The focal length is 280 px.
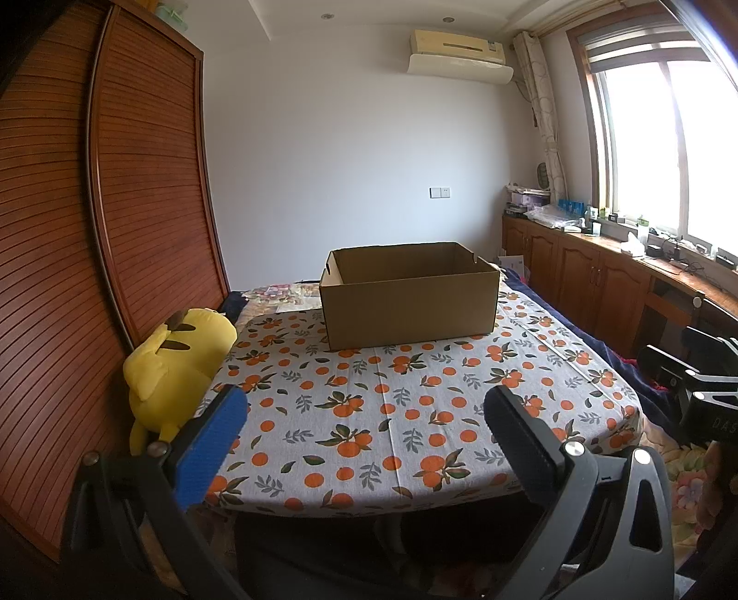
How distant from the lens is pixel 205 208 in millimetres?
1088

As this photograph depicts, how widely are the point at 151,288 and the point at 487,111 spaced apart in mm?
2576

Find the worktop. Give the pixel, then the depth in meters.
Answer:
(415, 406), 0.354 meters

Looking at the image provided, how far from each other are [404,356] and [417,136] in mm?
2046

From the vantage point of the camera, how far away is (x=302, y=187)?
201.2 centimetres

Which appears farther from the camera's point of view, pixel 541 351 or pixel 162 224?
pixel 162 224

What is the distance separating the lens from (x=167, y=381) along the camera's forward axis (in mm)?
510

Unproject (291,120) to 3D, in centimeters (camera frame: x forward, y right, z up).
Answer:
(177.6, -57.7, 141.7)

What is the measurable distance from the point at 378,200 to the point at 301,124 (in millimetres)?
864

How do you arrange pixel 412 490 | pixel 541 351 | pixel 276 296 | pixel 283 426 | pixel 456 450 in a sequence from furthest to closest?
pixel 276 296 > pixel 541 351 > pixel 283 426 > pixel 456 450 > pixel 412 490

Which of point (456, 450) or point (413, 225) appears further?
point (413, 225)

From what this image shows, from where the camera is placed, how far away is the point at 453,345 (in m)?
0.472

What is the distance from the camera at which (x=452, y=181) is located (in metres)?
2.077

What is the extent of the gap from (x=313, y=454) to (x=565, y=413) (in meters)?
0.328

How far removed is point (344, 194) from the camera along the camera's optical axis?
2.070 meters

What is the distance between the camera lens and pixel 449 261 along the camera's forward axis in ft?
2.172

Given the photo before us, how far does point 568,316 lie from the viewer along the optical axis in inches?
59.86

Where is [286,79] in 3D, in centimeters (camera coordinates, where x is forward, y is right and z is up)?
(161.4, -62.2, 175.9)

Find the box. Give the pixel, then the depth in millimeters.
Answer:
(408, 296), 449 millimeters
